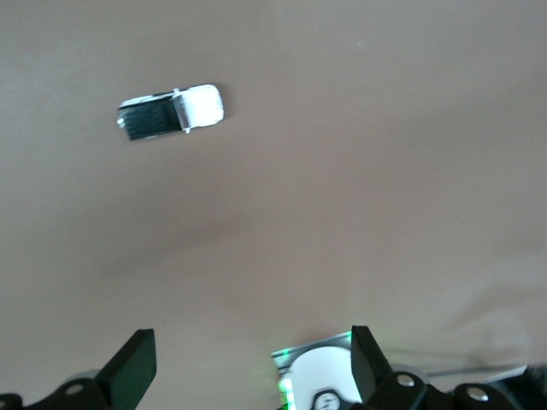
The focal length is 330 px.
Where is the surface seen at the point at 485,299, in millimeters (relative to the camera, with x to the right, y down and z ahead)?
(396, 172, 620)

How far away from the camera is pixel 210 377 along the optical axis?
67.0cm

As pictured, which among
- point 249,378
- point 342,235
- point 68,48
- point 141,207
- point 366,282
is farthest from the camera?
point 249,378

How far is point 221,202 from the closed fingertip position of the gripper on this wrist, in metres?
0.36

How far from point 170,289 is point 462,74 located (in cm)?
55.9

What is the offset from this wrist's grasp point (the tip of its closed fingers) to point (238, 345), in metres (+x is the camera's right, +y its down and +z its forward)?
(-0.063, 0.201, 0.471)

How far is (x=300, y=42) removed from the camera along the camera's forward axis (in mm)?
426

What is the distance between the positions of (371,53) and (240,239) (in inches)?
13.07

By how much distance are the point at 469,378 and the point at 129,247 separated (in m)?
0.75

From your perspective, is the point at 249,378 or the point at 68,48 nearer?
the point at 68,48

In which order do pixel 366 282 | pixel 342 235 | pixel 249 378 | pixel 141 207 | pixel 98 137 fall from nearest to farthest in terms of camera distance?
pixel 98 137, pixel 141 207, pixel 342 235, pixel 366 282, pixel 249 378

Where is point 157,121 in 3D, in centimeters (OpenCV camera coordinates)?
(-15.2, -11.2, 42.4)

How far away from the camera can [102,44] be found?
1.364ft

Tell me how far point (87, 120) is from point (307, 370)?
0.56m

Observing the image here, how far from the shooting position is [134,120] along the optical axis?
42.2 cm

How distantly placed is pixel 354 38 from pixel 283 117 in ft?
0.44

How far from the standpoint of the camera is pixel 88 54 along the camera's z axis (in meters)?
0.42

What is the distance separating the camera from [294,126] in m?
0.47

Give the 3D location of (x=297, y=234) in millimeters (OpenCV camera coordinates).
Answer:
(35, 42, 541)

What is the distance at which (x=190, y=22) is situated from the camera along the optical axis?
41.1 cm

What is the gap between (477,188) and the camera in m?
0.52

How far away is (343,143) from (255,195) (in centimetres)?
15.1

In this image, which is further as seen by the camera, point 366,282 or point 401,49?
point 366,282

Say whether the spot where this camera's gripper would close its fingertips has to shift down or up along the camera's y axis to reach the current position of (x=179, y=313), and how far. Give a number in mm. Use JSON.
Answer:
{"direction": "down", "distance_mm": 128}

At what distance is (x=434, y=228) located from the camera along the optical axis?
21.68 inches

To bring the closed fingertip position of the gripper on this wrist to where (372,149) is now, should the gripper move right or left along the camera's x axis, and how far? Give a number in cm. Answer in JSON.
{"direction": "right", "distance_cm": 15.2}

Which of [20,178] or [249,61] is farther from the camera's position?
[20,178]
